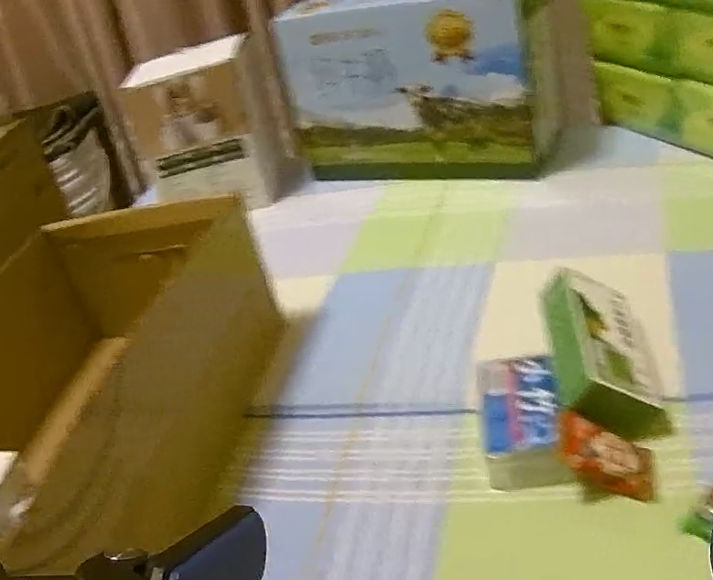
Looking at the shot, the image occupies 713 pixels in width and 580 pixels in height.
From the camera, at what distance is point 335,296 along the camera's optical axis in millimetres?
601

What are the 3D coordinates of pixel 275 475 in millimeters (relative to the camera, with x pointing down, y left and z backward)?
(121, 56, -444)

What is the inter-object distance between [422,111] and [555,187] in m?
0.158

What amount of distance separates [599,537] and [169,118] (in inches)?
24.01

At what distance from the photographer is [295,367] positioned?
0.534 metres

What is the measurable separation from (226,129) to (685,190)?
0.484m

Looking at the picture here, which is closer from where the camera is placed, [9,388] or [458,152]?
[9,388]

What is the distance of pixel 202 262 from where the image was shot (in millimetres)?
456

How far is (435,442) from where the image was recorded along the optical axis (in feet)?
1.414

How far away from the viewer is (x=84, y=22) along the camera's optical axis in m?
1.624

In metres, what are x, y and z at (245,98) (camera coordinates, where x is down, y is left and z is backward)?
(-0.206, 0.124, -0.717)

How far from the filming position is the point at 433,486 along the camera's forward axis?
40.2 centimetres

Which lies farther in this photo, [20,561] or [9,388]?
[9,388]

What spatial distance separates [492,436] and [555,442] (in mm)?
37

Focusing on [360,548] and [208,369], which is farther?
[208,369]

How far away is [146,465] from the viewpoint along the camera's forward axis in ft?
1.230

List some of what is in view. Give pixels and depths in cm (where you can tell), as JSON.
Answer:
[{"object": "open cardboard box", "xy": [189, 311], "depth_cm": 43.6}, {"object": "red snack packet", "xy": [610, 454], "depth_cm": 35.5}, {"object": "clear blue-labelled case", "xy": [523, 417]}, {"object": "green box", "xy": [606, 348], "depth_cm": 39.4}]

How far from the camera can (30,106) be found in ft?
6.231
